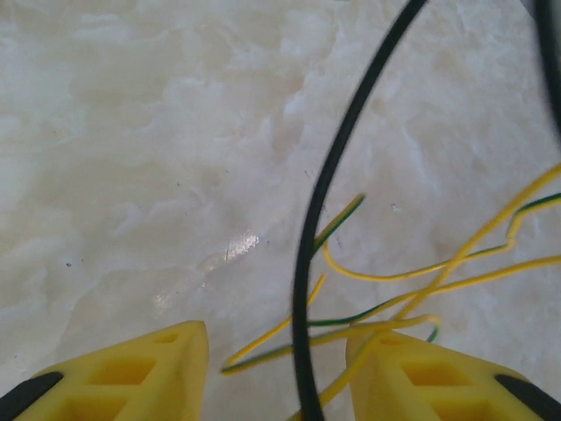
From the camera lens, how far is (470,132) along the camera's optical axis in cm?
21.7

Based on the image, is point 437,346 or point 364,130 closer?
point 437,346

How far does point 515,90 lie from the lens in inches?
10.16

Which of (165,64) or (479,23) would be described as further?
(479,23)

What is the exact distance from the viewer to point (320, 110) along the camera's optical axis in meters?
0.167

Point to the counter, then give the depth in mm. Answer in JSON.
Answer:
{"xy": [131, 132], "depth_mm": 125}

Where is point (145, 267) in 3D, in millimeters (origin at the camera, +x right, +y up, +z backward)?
(-43, -18, -114)

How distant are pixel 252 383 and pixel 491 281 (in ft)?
0.468

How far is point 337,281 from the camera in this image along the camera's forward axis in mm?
144

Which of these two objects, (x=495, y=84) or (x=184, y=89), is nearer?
(x=184, y=89)

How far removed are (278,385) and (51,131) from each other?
116mm

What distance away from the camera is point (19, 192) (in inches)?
4.13

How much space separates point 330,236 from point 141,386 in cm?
10.2

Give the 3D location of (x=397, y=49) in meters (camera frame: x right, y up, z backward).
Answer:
(0.075, 0.100, -0.209)

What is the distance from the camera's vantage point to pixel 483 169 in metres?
0.210

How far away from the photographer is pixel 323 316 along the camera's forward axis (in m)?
0.136

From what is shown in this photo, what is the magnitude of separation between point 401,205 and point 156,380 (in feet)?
0.468

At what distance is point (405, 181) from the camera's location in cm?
17.8
